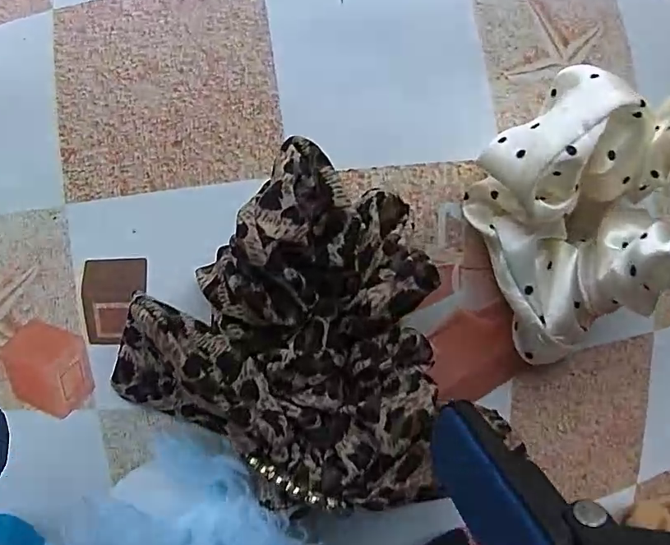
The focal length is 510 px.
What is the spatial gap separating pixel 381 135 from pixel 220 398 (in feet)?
0.277

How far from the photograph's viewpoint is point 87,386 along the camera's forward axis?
13.6cm

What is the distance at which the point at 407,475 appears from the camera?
0.386ft

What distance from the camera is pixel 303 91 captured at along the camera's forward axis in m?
0.137

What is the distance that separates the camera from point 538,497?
0.257 ft

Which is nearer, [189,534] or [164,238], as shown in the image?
[189,534]

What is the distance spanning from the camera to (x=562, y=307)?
0.428 ft

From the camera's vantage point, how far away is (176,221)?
0.445 ft

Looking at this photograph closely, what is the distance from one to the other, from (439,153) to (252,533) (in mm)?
116

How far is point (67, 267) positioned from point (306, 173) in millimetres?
78

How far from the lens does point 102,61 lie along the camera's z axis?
5.02 inches

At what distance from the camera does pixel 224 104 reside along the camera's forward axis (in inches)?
5.30

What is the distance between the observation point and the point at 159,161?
0.133m

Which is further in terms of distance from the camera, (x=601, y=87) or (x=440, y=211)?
(x=440, y=211)

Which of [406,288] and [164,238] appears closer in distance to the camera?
[406,288]

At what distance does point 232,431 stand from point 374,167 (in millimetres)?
81

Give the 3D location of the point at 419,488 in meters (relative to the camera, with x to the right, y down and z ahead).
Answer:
(0.023, 0.052, 0.116)

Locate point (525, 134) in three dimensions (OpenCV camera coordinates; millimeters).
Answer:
(48, -33, 116)

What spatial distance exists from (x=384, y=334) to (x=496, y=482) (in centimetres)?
5.1

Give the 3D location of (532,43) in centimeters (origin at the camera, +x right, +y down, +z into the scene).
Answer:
(6.9, -7.3, 14.6)

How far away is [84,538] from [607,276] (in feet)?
0.489
